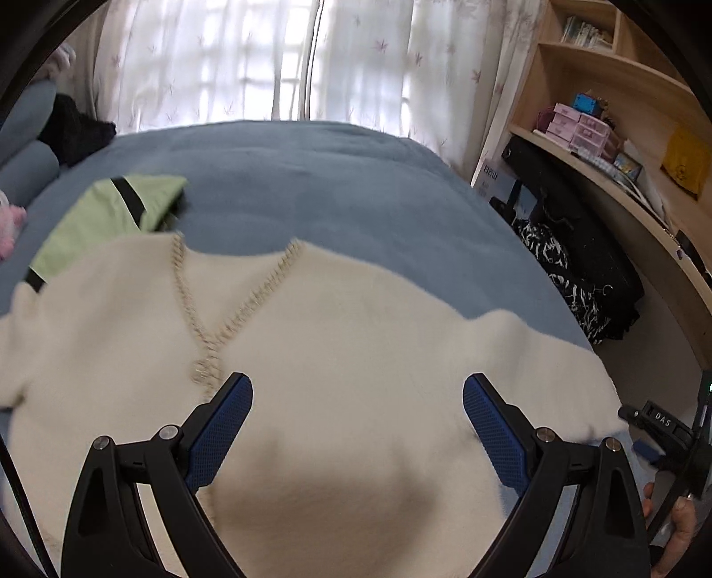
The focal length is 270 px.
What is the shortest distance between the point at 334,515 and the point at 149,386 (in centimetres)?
19.8

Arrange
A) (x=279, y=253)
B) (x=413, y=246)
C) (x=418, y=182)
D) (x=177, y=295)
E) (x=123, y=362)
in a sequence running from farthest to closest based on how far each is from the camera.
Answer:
(x=418, y=182), (x=413, y=246), (x=279, y=253), (x=177, y=295), (x=123, y=362)

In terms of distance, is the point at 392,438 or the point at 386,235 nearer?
the point at 392,438

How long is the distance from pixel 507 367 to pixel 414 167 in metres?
0.642

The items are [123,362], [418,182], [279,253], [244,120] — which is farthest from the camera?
[244,120]

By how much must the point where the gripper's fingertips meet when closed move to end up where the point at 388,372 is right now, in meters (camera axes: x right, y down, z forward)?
(0.035, 0.037, 0.137)

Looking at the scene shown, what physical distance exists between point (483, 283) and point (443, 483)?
32.0cm

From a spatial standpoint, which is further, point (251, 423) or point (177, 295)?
point (177, 295)

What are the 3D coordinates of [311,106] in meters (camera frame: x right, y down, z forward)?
(-0.177, -0.810, 0.925)

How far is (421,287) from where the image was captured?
0.377m

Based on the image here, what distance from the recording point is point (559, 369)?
31.0cm

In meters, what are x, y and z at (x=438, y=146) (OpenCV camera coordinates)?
(0.366, -0.672, 1.011)

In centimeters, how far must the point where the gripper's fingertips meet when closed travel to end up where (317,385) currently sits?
12.6

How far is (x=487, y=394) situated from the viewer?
3.62 inches

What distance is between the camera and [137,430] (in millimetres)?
164

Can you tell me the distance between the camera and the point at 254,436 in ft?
0.647

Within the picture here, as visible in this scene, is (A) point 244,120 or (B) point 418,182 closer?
(B) point 418,182

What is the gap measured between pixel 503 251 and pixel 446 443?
0.440m

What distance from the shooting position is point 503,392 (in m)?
0.269

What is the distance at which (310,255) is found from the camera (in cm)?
35.8

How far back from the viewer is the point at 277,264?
34.2 centimetres

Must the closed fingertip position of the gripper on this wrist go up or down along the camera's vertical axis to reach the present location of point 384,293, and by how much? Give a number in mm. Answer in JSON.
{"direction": "up", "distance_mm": 45}

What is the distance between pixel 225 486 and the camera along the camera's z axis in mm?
160

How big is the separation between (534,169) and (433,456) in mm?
992

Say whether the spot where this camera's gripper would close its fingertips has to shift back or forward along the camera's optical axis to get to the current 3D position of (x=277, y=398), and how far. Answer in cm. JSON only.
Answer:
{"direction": "forward", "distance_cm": 9.6}

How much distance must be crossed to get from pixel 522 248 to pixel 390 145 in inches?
22.42

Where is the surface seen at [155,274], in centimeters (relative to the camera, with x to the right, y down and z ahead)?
(-25.3, -3.4, 28.2)
